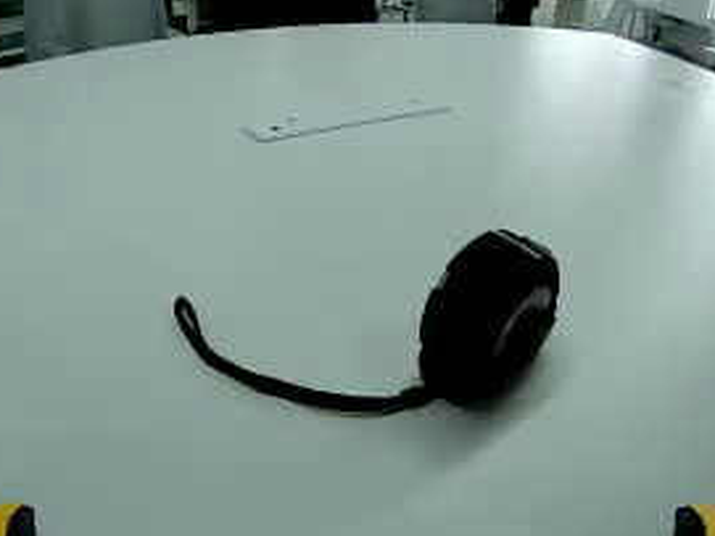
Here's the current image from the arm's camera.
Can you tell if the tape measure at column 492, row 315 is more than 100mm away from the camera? yes
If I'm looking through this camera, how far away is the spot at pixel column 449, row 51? 1131mm
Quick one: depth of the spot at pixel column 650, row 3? 4786mm
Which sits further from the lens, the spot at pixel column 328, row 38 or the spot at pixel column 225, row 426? the spot at pixel column 328, row 38
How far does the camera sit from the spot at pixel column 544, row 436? 283mm
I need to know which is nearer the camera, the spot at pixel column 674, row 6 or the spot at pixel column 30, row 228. the spot at pixel column 30, row 228
